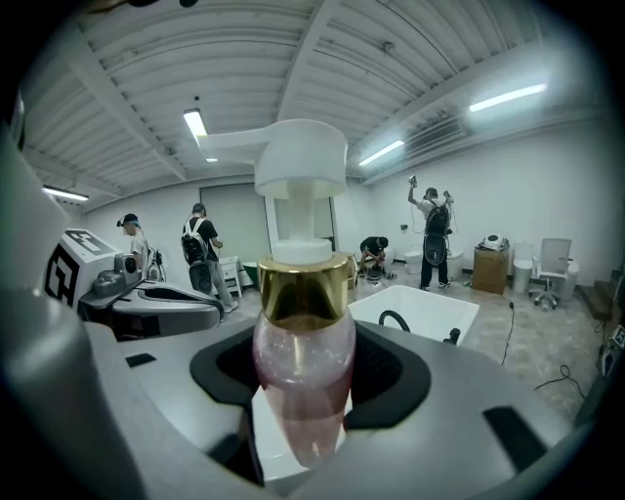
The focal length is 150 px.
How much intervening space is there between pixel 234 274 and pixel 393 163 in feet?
15.44

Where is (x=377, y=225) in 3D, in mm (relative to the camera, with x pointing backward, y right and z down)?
(-4673, 2164, -742)

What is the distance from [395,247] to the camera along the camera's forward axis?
13.620ft

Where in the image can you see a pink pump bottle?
[303, 376]

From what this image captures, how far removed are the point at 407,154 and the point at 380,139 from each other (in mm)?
1001

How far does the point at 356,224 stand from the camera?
450.5 centimetres

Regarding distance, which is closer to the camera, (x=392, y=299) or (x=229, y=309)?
(x=392, y=299)

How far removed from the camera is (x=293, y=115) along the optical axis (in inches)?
70.68

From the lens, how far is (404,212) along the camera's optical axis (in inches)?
142.67

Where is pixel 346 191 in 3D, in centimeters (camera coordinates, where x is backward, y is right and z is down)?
(-434.2, 103.6, -171.1)

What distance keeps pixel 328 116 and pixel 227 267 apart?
11.124 feet

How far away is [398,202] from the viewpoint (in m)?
3.73

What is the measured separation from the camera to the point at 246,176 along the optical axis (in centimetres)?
342.4

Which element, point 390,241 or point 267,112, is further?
point 390,241

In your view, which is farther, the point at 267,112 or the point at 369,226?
the point at 369,226

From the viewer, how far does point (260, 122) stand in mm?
1809

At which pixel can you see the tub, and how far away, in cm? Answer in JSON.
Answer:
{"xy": [419, 311], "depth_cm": 99.9}

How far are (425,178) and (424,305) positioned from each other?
11.029 feet

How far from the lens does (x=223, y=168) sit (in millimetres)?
2959
